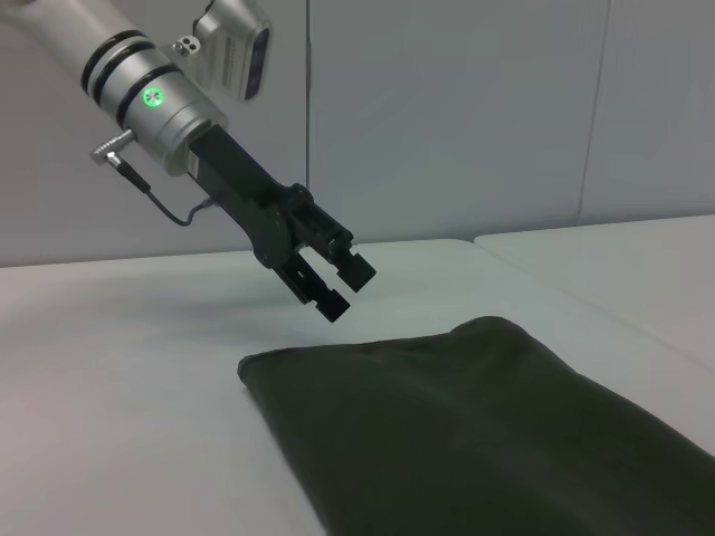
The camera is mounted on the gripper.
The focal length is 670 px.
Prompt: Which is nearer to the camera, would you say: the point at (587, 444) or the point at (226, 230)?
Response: The point at (587, 444)

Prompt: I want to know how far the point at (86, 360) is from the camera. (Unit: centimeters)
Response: 51 centimetres

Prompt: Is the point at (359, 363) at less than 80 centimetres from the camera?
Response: Yep

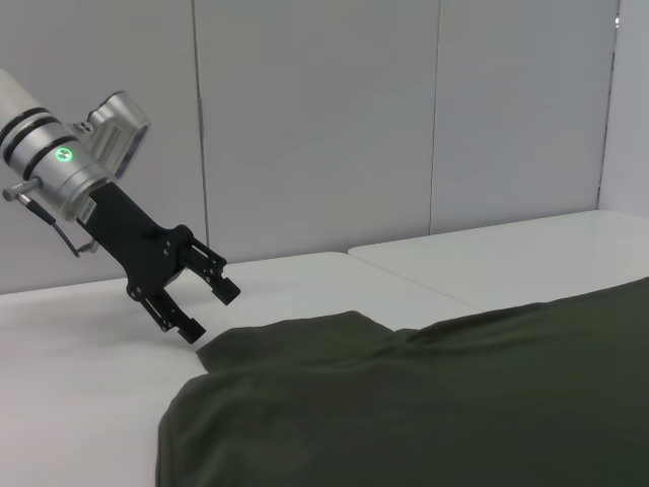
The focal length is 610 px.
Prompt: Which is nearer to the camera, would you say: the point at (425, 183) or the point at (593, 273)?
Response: The point at (593, 273)

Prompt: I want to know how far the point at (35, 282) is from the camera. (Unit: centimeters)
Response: 77 centimetres

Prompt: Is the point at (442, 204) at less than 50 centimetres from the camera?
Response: Nope

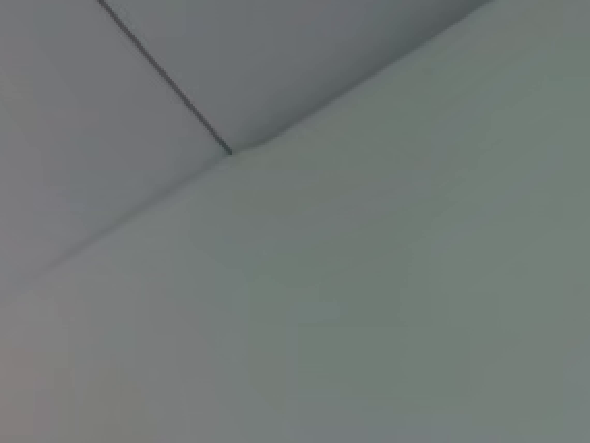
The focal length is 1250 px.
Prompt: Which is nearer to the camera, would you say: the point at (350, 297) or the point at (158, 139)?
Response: The point at (350, 297)

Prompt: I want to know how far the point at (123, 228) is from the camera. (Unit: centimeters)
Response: 104 centimetres

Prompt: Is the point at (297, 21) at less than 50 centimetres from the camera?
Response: Nope

